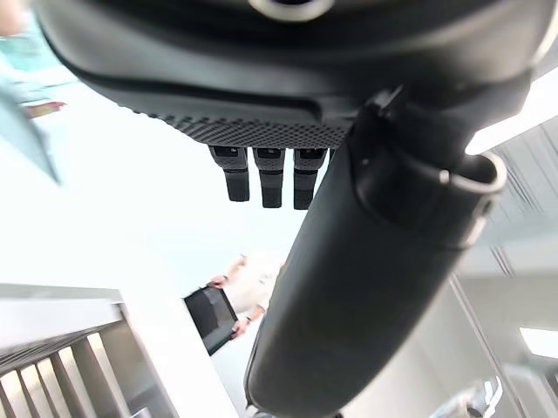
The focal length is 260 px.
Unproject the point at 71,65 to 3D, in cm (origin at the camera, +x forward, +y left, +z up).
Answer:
(4.7, 4.0, 2.8)

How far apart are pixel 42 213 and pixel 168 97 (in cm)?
35.5

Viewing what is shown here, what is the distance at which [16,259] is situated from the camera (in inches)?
8.55

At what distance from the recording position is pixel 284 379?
8.0 cm

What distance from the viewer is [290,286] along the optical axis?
0.219ft

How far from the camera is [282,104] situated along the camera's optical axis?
5.2 cm

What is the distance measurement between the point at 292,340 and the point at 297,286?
0.056ft

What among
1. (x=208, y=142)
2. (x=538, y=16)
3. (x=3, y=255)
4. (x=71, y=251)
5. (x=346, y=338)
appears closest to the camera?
(x=538, y=16)

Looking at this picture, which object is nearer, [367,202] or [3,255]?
[367,202]

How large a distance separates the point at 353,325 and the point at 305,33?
5.9cm

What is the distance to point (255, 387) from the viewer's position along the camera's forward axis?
0.297ft

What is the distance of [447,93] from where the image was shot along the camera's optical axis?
4.5 cm

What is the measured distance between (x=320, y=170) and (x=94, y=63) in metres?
0.115

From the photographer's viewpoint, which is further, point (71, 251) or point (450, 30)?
point (71, 251)

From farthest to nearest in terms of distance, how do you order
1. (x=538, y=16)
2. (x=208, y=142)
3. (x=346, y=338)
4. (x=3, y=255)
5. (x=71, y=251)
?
(x=71, y=251)
(x=3, y=255)
(x=208, y=142)
(x=346, y=338)
(x=538, y=16)

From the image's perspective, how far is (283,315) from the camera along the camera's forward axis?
0.225 ft

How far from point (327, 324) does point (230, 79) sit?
57mm

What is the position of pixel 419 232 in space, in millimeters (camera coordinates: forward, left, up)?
(50, -25, -2)

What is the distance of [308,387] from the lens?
77 millimetres

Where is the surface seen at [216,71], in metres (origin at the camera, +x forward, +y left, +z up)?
(0.045, 0.013, 0.026)

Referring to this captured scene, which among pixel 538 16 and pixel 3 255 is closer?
pixel 538 16

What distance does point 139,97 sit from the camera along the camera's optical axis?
0.171 ft

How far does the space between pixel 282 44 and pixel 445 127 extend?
1.28 inches
